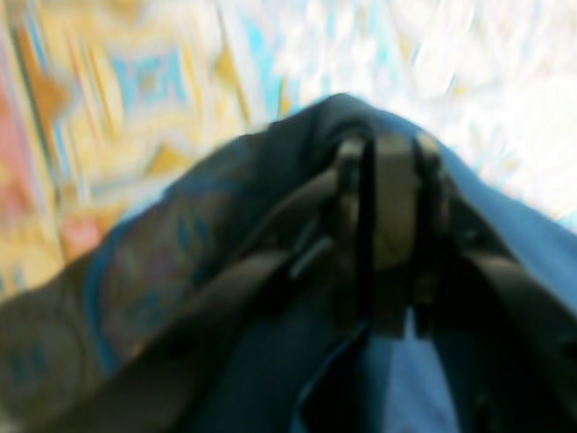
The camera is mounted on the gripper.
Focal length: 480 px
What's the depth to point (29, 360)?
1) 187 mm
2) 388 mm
1)
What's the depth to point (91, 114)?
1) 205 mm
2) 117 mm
1)
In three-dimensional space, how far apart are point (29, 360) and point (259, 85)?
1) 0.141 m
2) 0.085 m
1)
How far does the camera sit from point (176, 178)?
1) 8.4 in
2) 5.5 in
1)
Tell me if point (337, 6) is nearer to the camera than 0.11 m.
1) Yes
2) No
2)
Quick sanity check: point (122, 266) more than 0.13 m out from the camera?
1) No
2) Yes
2)
